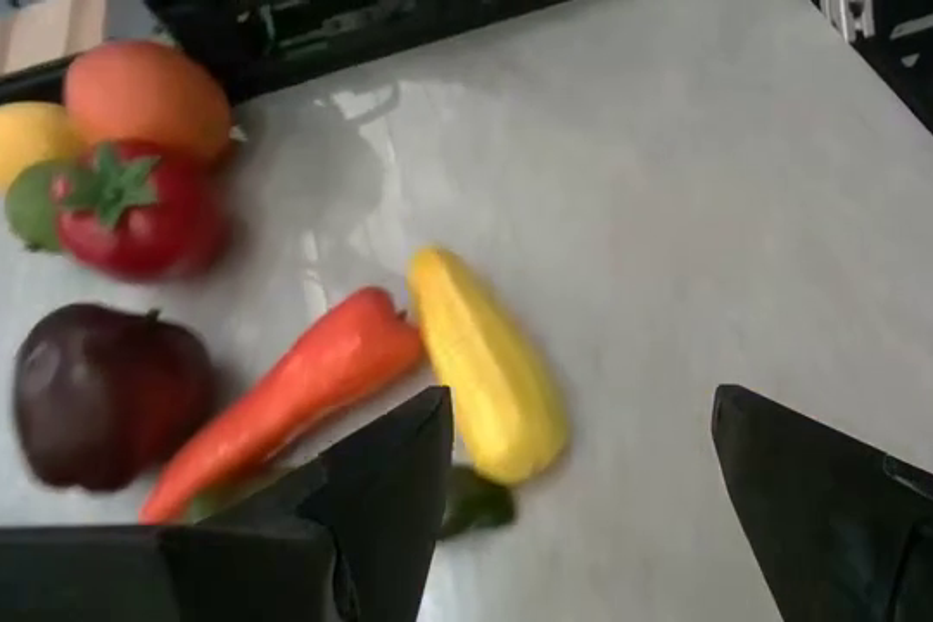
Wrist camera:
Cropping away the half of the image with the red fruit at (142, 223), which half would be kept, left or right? Right
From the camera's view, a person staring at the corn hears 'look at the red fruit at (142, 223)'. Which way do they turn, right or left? Left
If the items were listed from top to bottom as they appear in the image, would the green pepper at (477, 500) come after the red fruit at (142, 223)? Yes
